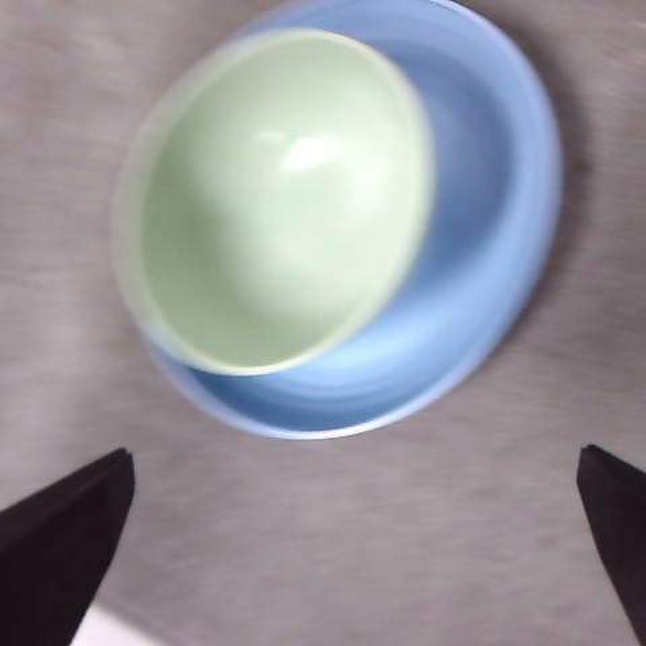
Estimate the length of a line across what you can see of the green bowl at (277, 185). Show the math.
Real size ≈ 13.4 cm
Opposite edges: (273, 34), (273, 370)
Size in the image = 370 − 34 = 336 px
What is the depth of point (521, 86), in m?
0.236
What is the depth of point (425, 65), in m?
0.273
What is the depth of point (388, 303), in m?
0.268
